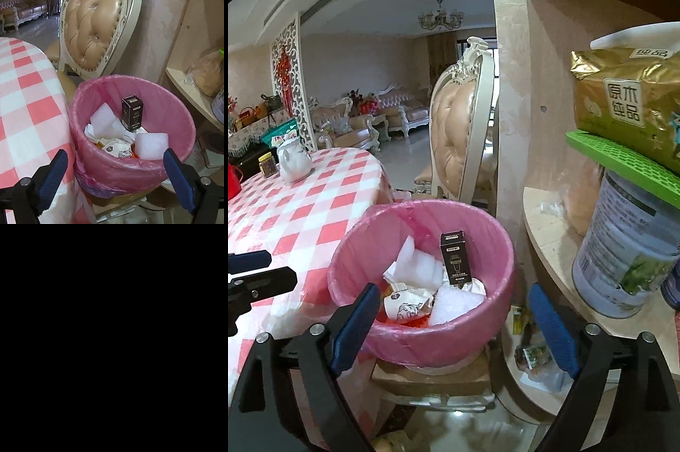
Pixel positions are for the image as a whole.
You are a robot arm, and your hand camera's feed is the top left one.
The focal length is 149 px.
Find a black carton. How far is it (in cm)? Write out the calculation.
Pixel: (132, 116)
Edge pixels: (131, 132), (132, 95)
Apparent size = √((132 − 131)² + (132 − 95)²) = 37 px
Actual size ≈ 9.7 cm
Distance = focal length × actual size ÷ apparent size = 149 × 9.7 ÷ 37 = 39.1 cm
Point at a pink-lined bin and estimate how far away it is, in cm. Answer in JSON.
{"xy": [129, 171], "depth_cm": 18.9}
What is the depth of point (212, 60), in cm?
29.8
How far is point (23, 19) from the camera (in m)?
2.751
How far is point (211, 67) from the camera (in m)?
0.298
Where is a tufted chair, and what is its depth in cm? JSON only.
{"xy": [97, 26], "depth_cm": 48.1}
